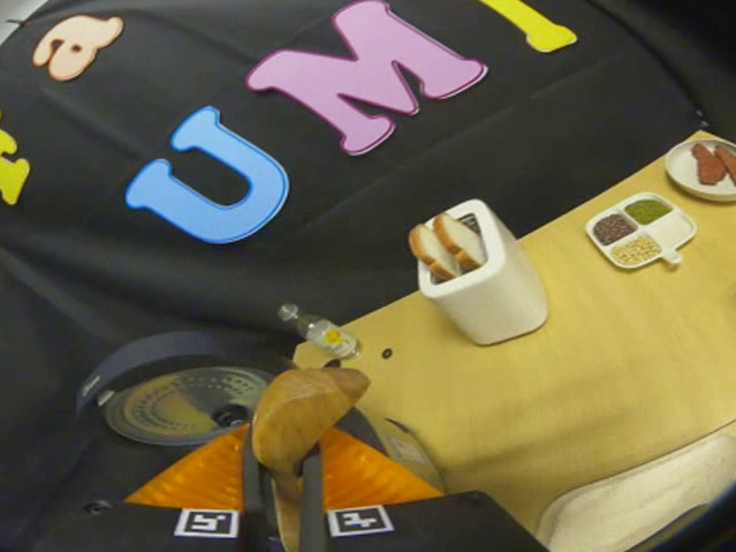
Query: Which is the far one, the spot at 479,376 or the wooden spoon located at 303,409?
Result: The spot at 479,376.
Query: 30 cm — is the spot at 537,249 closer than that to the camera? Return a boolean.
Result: False
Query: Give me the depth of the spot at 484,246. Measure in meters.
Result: Around 0.470 m.
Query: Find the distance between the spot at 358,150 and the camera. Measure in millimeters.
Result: Around 626 mm.
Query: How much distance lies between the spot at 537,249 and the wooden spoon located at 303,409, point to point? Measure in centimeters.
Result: Around 59.3 cm.
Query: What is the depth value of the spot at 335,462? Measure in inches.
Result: Around 4.1 in.
